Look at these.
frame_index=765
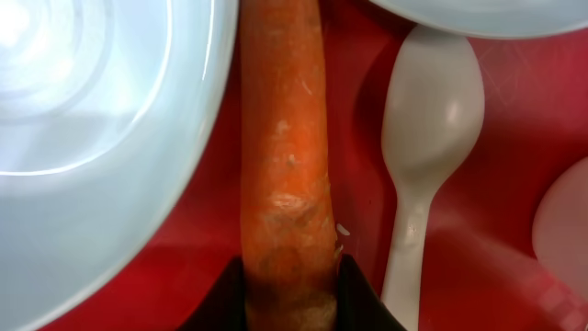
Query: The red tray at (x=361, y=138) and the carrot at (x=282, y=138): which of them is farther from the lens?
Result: The red tray
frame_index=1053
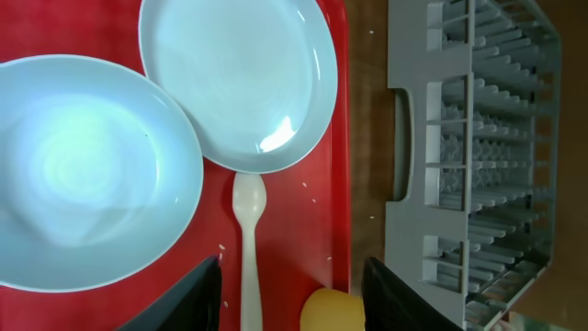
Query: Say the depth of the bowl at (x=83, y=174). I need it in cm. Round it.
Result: 19 cm
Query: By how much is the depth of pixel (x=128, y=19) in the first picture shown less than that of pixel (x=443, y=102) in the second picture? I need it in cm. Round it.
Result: 29 cm
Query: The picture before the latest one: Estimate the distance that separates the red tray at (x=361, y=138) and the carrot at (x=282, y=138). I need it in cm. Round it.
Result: 4 cm
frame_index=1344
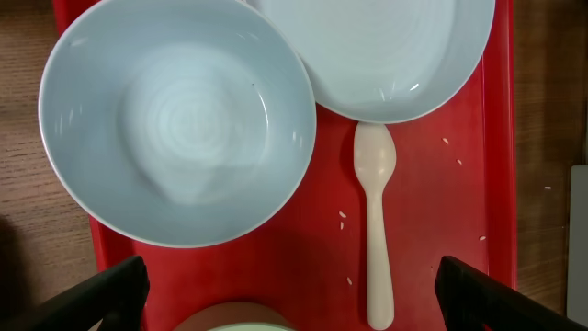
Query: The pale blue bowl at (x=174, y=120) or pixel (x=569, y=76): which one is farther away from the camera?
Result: Pixel (x=569, y=76)
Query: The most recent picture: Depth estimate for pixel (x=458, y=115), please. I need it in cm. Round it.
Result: 24 cm
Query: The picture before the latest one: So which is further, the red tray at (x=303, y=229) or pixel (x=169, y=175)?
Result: The red tray at (x=303, y=229)
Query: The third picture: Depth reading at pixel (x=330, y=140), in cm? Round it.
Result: 21 cm
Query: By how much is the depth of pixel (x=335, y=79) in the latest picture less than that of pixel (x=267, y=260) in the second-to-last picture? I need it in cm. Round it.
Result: 8 cm
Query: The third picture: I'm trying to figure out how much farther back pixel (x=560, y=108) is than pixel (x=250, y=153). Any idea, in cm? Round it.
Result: 9 cm
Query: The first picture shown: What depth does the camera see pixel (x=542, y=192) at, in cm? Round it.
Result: 12 cm
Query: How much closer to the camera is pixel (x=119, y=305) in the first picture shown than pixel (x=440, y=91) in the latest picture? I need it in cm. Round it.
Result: 11 cm
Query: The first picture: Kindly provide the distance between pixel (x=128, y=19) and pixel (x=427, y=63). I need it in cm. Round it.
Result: 8 cm
